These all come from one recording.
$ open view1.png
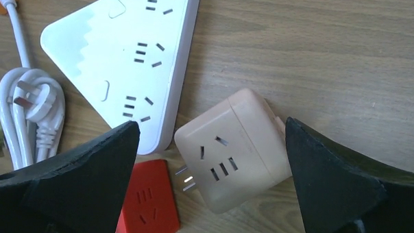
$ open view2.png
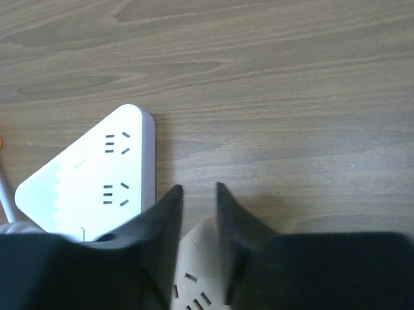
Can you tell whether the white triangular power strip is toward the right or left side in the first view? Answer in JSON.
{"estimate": "left"}
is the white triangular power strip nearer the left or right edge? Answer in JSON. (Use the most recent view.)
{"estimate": "left"}
